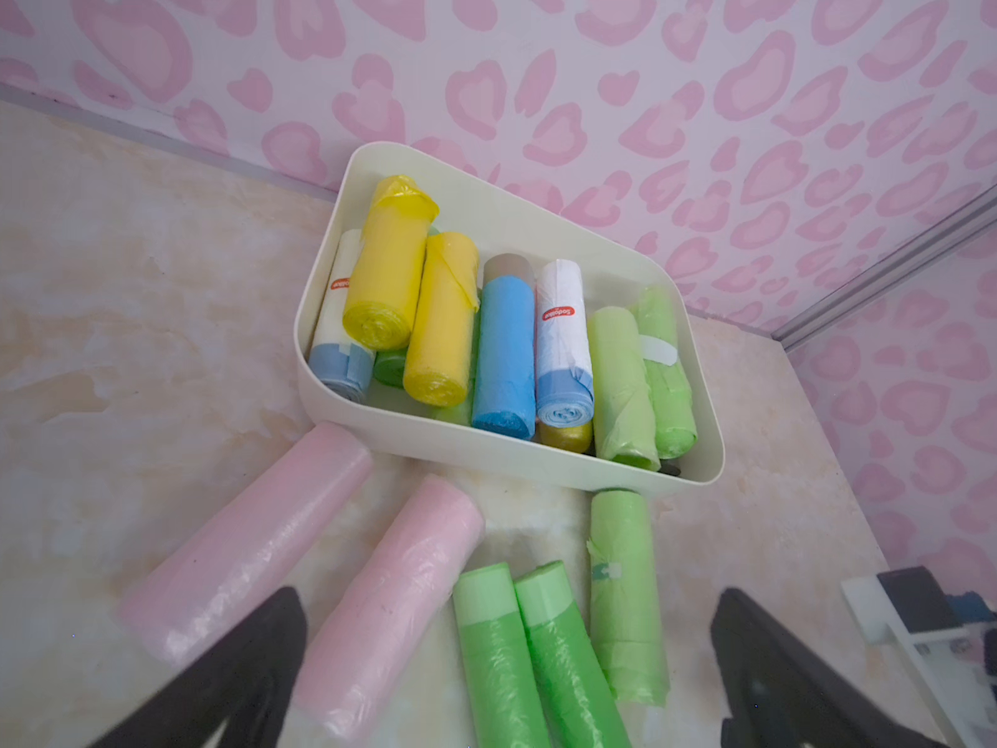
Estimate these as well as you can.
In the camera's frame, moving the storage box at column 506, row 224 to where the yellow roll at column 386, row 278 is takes 8 centimetres to the left, 9 centimetres down and 15 centimetres back.
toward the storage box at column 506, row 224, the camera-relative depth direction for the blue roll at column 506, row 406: farther
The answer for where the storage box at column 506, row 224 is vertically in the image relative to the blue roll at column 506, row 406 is up.
